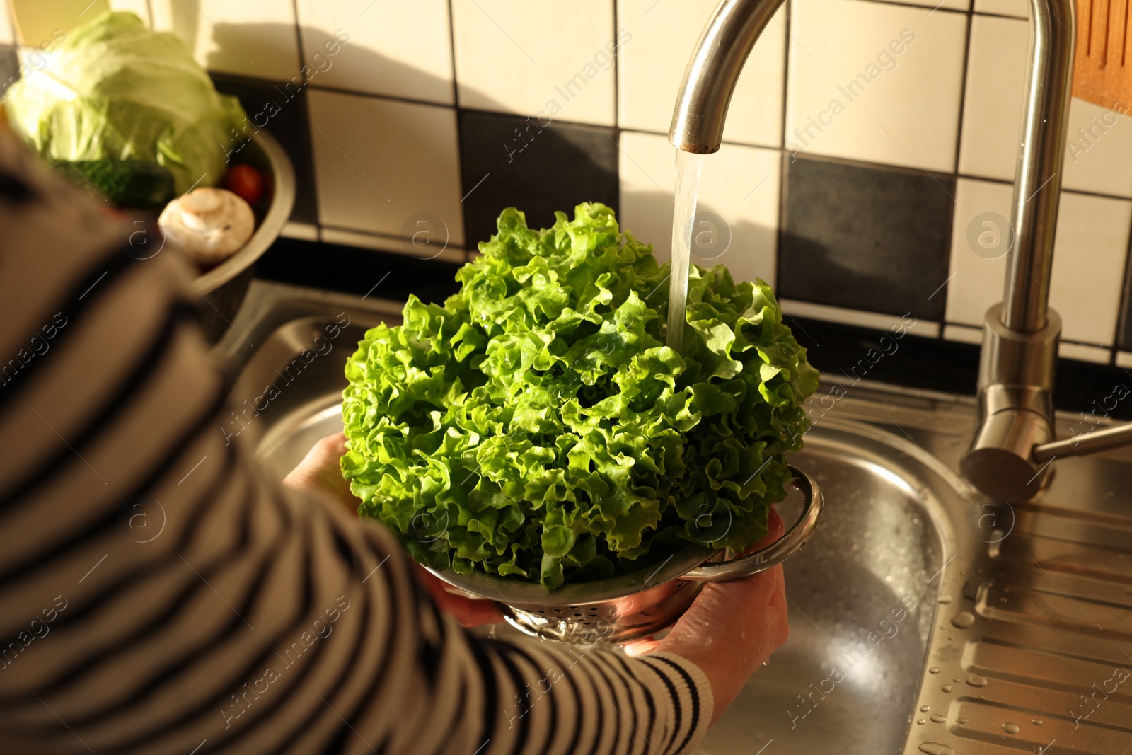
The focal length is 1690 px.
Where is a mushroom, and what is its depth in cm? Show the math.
Pixel: (207, 224)
Edge pixels: (158, 223), (255, 226)
Size in pixels = sqrt((255 - 158)^2 + (226 - 223)^2) = 97 px
True size ≈ 6.3 cm
Depth = focal length * true size / size in pixels = 1690 * 6.3 / 97 = 109.8 cm
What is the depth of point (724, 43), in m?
0.764
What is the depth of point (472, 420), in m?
0.837
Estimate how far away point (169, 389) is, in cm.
56.4
